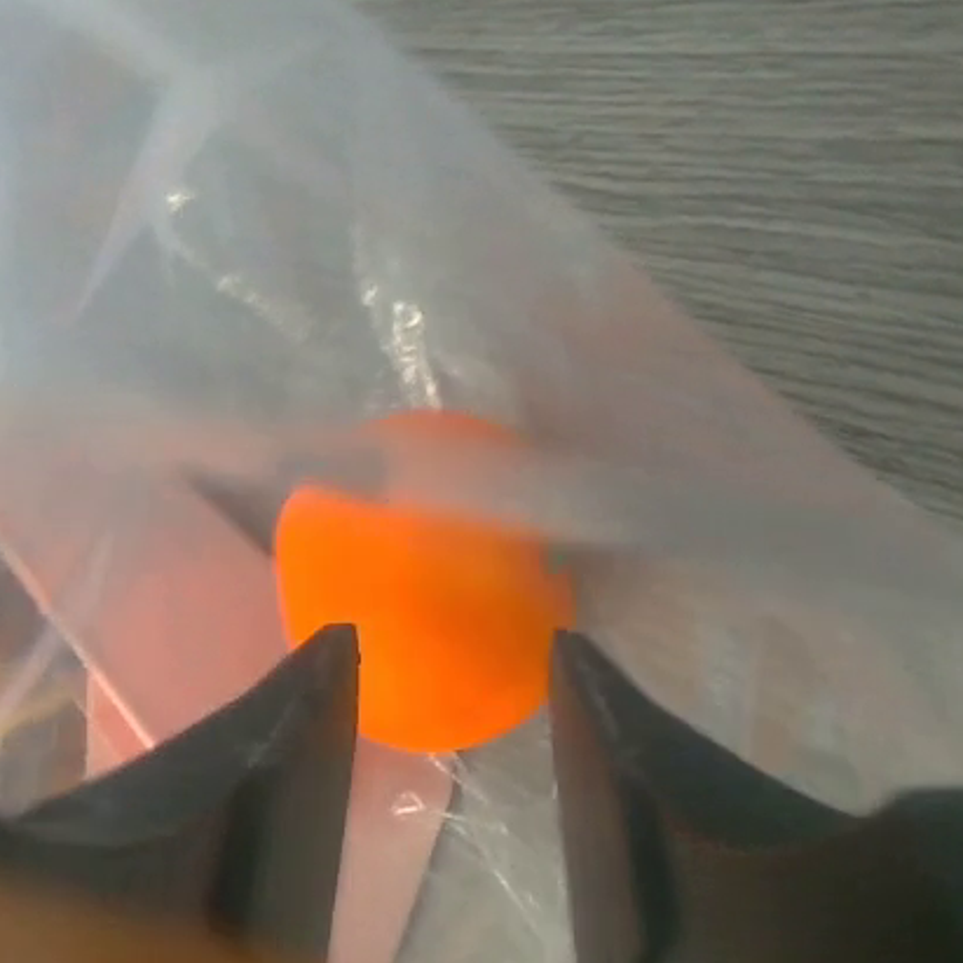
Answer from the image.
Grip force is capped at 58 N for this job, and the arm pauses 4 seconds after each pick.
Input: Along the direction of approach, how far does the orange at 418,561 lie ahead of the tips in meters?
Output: 0.030 m
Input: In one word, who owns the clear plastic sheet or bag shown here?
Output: Unknown
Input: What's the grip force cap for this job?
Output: 58 N
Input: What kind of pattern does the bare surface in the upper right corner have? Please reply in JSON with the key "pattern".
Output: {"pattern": "wood-grain streaks"}
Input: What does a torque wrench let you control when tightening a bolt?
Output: How much torque is applied
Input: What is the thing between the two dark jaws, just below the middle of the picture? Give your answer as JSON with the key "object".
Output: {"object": "round orange item that looks like an orange"}
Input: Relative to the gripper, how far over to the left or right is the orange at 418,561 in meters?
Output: Left by 0.007 m
